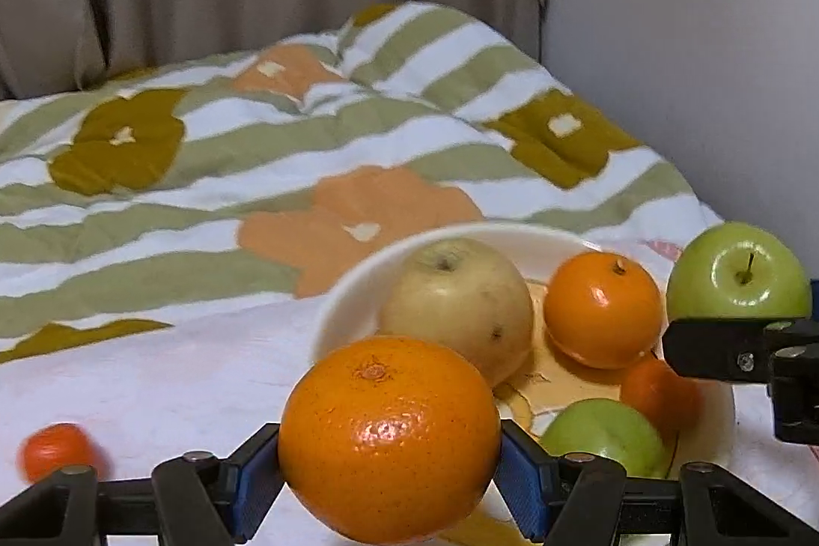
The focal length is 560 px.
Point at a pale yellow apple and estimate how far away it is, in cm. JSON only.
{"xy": [460, 303], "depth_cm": 22.5}
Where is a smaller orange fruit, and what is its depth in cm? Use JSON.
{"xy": [660, 395], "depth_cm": 22.2}
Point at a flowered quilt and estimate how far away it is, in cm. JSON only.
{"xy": [248, 161], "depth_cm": 72.4}
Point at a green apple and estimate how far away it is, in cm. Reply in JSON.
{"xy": [606, 435], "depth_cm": 18.9}
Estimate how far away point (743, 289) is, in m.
0.15
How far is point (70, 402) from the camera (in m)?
0.26
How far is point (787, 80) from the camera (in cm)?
62.1
